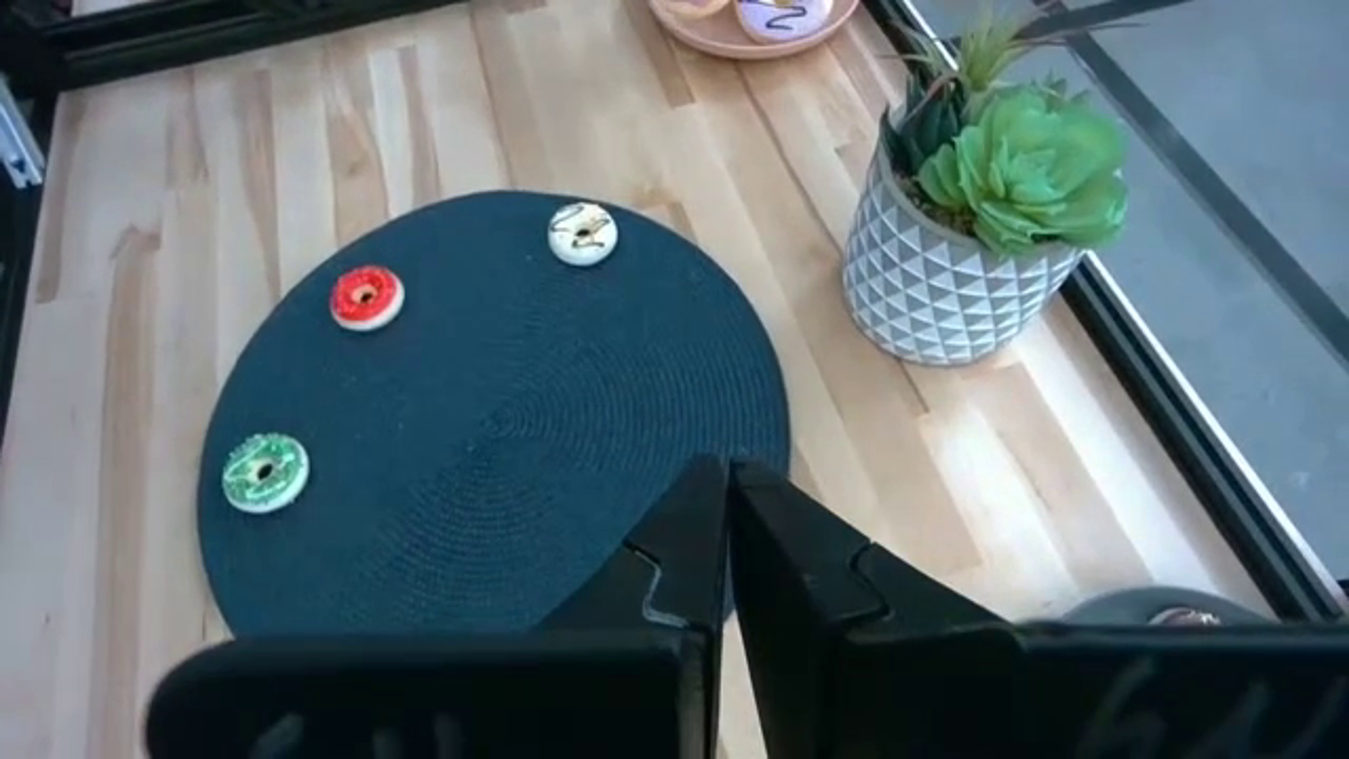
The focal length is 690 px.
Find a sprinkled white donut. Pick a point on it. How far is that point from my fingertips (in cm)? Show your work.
Where the fingertips would meet: at (736, 492), depth ≈ 10.9 cm
Sprinkled white donut: at (582, 230), depth ≈ 49.3 cm
Ahead = object depth − fingertip depth = 49.3 − 10.9 = 38.4 cm
Right of the fingertips ≈ -7.3 cm
Down from the fingertips ≈ -12.3 cm
Distance = √(ahead² + right² + down²) = √(38.4² + (-7.3)² + (-12.3)²) = 41.0 cm
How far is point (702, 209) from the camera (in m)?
0.523
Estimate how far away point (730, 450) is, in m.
0.431
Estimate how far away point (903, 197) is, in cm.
36.6
